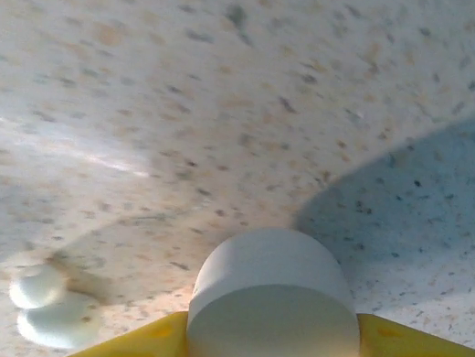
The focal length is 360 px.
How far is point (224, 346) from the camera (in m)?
0.08
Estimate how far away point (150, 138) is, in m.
0.08
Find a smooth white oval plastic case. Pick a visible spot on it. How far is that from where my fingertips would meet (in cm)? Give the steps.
Where the fingertips would meet: at (275, 333), depth ≈ 9.3 cm
Smooth white oval plastic case: at (273, 334), depth ≈ 7.8 cm
Ahead = object depth - fingertip depth = 7.8 - 9.3 = -1.5 cm
Right of the fingertips ≈ -0.1 cm
Down from the fingertips ≈ -0.5 cm
Distance = sqrt(ahead^2 + right^2 + down^2) = sqrt((-1.5)^2 + (-0.1)^2 + (-0.5)^2) = 1.6 cm
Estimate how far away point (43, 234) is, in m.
0.10
